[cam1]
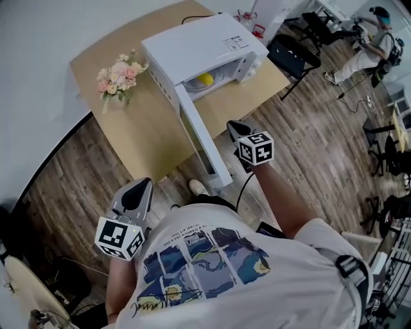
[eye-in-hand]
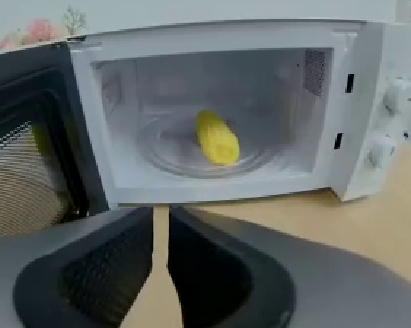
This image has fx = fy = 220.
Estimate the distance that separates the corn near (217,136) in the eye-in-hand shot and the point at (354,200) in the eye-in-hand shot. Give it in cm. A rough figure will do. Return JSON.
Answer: {"estimate_cm": 24}
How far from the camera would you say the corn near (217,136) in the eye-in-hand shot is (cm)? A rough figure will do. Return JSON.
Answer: {"estimate_cm": 31}
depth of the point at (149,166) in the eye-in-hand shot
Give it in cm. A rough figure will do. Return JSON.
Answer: {"estimate_cm": 34}
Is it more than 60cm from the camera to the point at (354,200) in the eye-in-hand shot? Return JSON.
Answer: {"estimate": false}
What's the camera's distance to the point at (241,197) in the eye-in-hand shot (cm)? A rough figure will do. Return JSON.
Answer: {"estimate_cm": 33}
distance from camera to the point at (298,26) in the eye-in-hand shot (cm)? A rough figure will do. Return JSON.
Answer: {"estimate_cm": 20}
